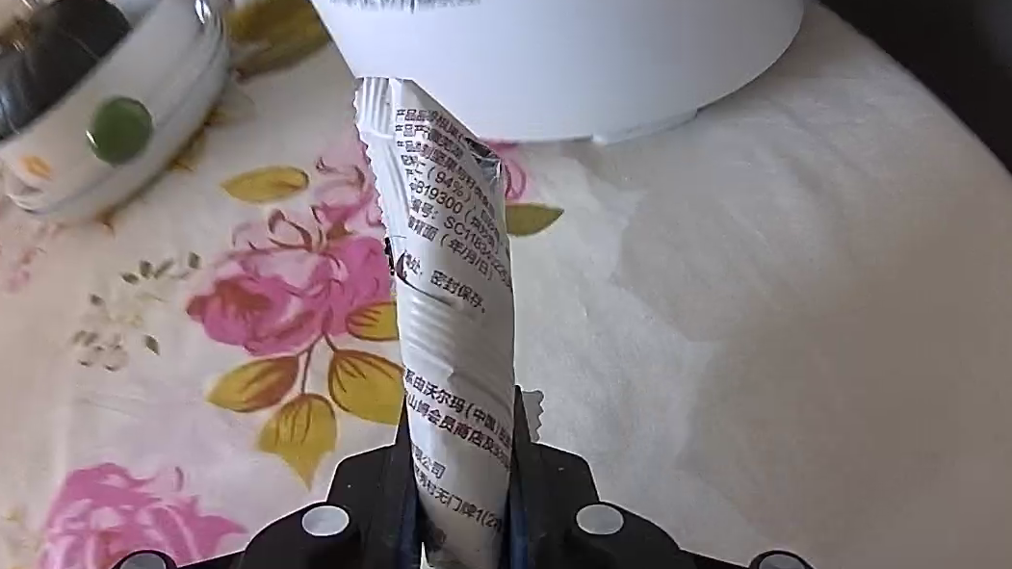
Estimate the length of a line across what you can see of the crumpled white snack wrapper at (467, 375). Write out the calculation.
Real size ~ 1.7 cm
Opposite edges: (404, 386), (513, 368)
Size in the image = sqrt((513 - 404)**2 + (386 - 368)**2) = 110 px
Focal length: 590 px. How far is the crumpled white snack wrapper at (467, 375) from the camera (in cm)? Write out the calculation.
Depth = focal length * real size / size in the image = 590 * 1.7 / 110 = 9.1 cm
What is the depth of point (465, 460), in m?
0.086
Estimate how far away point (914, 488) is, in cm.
11.7
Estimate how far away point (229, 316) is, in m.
0.233
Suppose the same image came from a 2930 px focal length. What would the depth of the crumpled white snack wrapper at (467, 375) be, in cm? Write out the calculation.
Depth = focal length * real size / size in the image = 2930 * 1.7 / 110 = 45.3 cm
